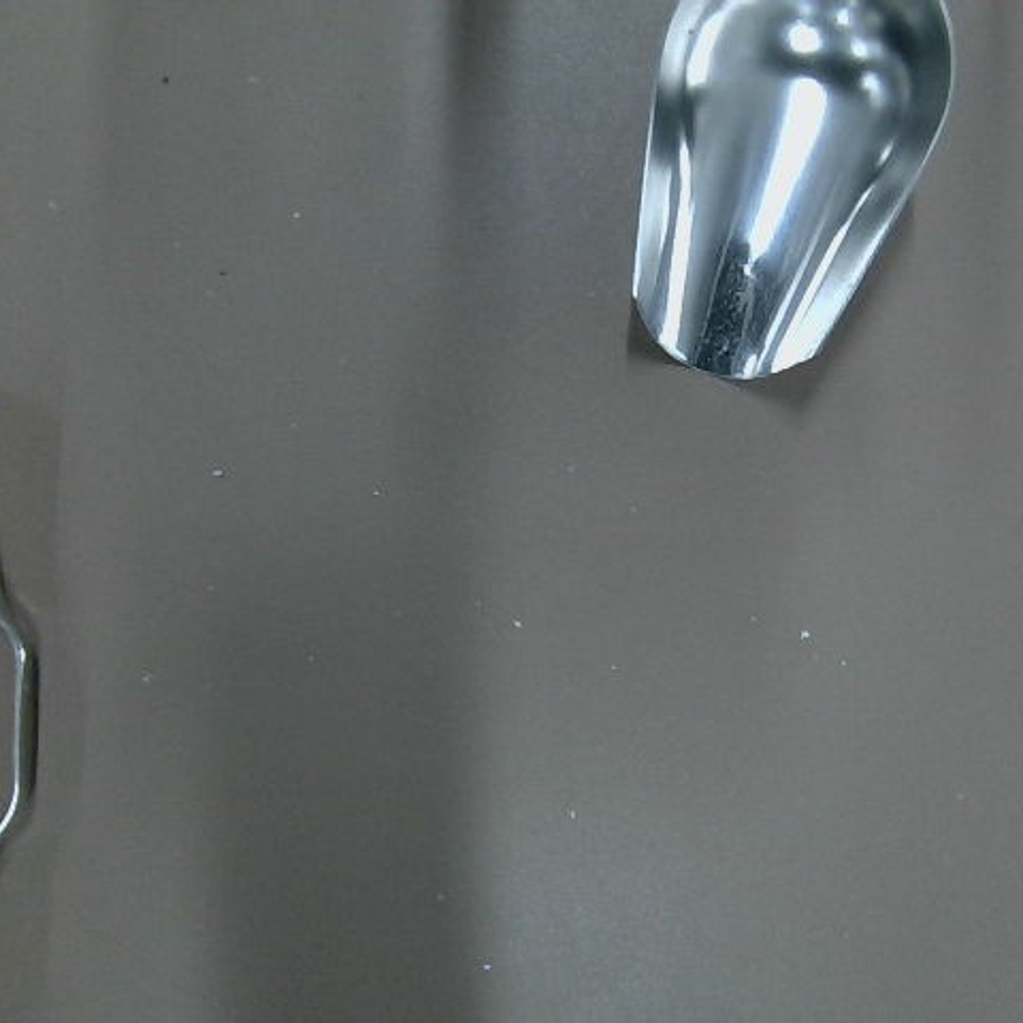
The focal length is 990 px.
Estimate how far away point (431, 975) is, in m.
0.345
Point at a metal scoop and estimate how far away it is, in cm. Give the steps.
Pixel: (783, 180)
Opposite edges: (645, 164), (909, 199)
Span in the image = sqrt((909 - 645)^2 + (199 - 164)^2) = 266 px
Real span: about 9.2 cm
Depth = focal length * real span / span in the image = 990 * 9.2 / 266 = 34.2 cm
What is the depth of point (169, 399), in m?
0.350
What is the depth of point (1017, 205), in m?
0.369
